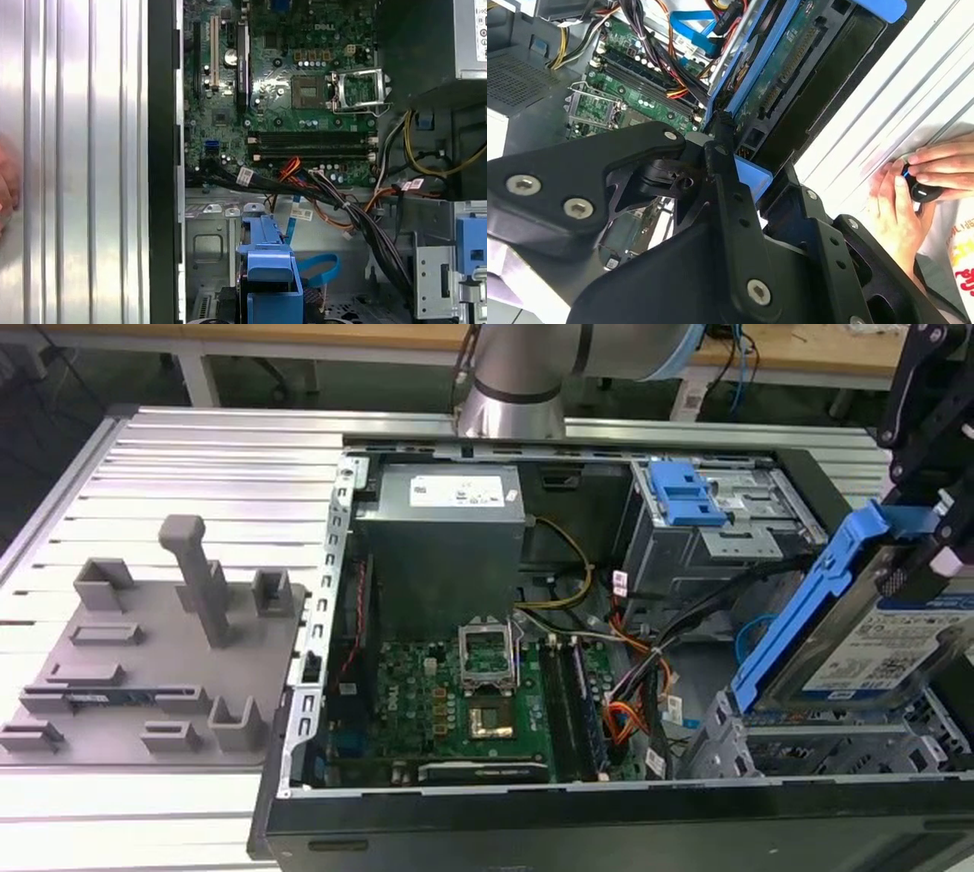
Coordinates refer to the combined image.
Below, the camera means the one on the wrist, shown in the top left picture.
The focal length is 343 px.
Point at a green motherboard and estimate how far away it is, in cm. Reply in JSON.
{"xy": [290, 92], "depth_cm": 42.5}
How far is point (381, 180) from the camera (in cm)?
42.0
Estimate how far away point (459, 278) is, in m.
0.284
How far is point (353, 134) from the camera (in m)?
0.422
